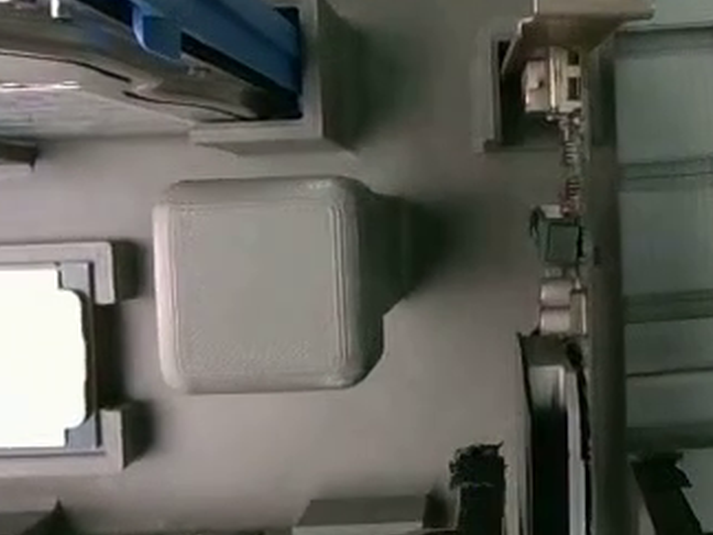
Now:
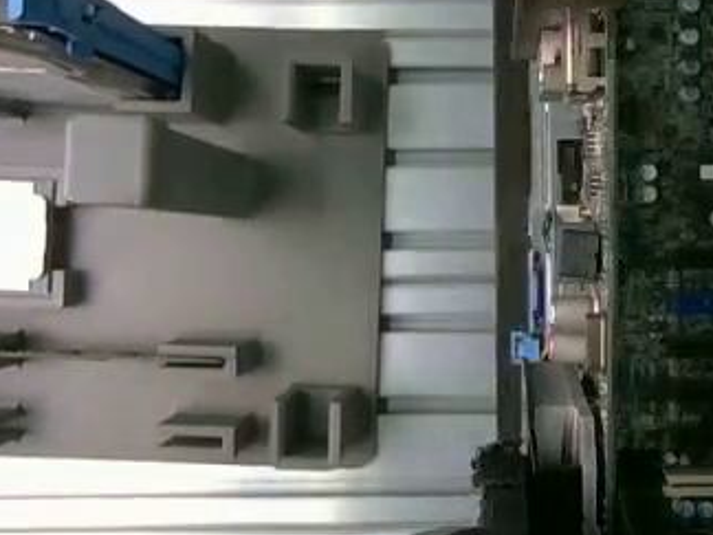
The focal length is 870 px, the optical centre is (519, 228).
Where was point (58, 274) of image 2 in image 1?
[111, 416]
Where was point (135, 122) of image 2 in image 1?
[320, 194]
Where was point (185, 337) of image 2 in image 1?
[326, 501]
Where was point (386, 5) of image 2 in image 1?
out of view
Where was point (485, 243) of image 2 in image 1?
out of view
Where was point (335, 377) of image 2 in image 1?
out of view
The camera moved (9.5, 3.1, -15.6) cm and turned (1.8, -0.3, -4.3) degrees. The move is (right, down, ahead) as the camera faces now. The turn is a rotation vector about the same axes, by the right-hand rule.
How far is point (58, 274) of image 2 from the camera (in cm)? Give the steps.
Same point in image 1: (111, 416)
Lens distortion: small
Without the rotation = (111, 416) rotated by (-1.8, 0.3, 4.3) degrees = (100, 413)
Shift in y = 413 - 274 = 139 px
Pixels from centre = 413 - 228 = 185 px
Depth = (focal length * move down - pixels from centre * move ahead) / shift = (870 * 3.1 - 185 * (-15.6)) / 139 = (2697 - (-2886)) / 139 = 5583 / 139 = 40.2 cm
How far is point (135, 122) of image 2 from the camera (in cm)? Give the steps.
Same point in image 1: (320, 194)
Lens distortion: small
Without the rotation = (320, 194) rotated by (-1.8, 0.3, 4.3) degrees = (327, 207)
Shift in x = 327 - 135 = 192 px
Pixels from centre = 327 - 519 = -192 px
Depth = (focal length * move right - pixels from centre * move ahead) / shift = (870 * 9.5 - (-192) * (-15.6)) / 192 = (8265 - 2995.2) / 192 = 5269.8 / 192 = 27.4 cm
